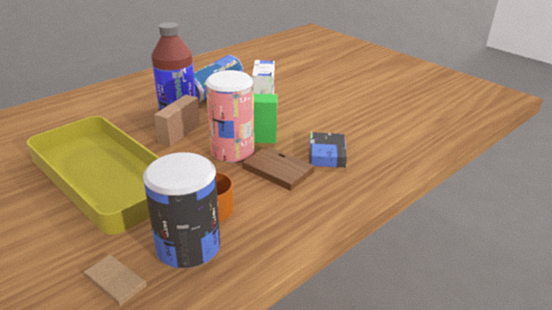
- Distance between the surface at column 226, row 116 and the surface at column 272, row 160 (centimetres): 9.4 centimeters
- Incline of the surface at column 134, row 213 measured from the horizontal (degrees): 90°
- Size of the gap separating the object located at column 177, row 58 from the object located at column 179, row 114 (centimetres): 0.9 centimeters
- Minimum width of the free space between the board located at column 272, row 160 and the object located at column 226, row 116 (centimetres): 0.7 centimeters
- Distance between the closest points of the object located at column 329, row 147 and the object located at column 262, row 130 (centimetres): 5.3 centimeters
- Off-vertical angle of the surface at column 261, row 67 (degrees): 90°
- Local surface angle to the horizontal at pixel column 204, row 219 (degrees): 90°
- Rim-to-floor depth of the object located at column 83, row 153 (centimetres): 2.8 centimeters
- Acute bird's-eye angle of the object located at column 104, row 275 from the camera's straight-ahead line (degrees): 52°
